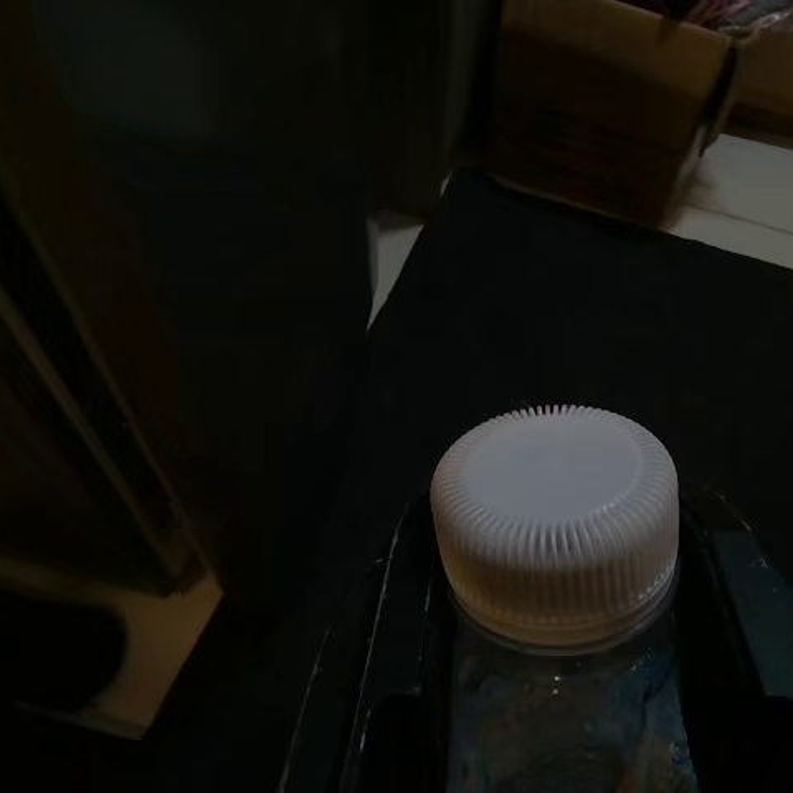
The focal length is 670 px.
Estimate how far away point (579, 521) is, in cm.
6.9
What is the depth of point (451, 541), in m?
0.073
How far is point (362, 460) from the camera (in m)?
0.834
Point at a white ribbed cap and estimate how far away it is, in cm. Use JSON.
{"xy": [555, 499], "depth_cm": 7.2}
